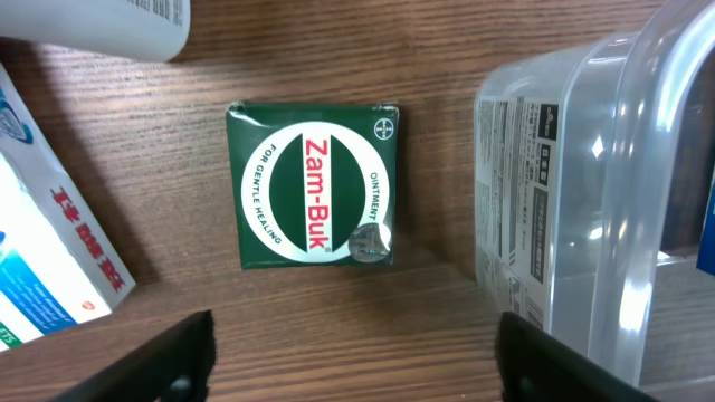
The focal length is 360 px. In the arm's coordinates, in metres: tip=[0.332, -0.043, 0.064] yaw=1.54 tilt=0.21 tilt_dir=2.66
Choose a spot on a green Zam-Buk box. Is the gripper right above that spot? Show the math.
Green Zam-Buk box: at (311, 151)
Where the gripper would land: (344, 252)
Error right in the image ~ -0.012 m
Error up in the image ~ 0.041 m
Image right, in the arm's axes = (cos(yaw), sin(yaw)) = (cos(1.54), sin(1.54)) = (0.031, 1.000)
Image up, in the arm's axes = (-sin(yaw), cos(yaw)) = (-1.000, 0.031)
Move = error right * image right + error up * image up = -0.012 * (0.031, 1.000) + 0.041 * (-1.000, 0.031) = (-0.041, -0.011) m
New position = tip + move = (0.332, -0.043) + (-0.041, -0.011) = (0.291, -0.054) m
Distance to move = sqrt((-0.041)**2 + (-0.011)**2) = 0.042 m
Lined up (within 0.02 m)? 0.042 >= 0.02, so no
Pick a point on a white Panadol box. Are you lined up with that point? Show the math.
White Panadol box: at (65, 279)
Where the gripper would land: (344, 252)
Error right in the image ~ -0.104 m
Error up in the image ~ -0.007 m
Image right, in the arm's axes = (cos(yaw), sin(yaw)) = (cos(1.54), sin(1.54)) = (0.031, 1.000)
Image up, in the arm's axes = (-sin(yaw), cos(yaw)) = (-1.000, 0.031)
Move = error right * image right + error up * image up = -0.104 * (0.031, 1.000) + (-0.007) * (-1.000, 0.031) = (0.004, -0.104) m
New position = tip + move = (0.332, -0.043) + (0.004, -0.104) = (0.336, -0.147) m
Distance to move = sqrt(0.004**2 + (-0.104)**2) = 0.104 m
Lined up (within 0.02 m)? 0.104 >= 0.02, so no
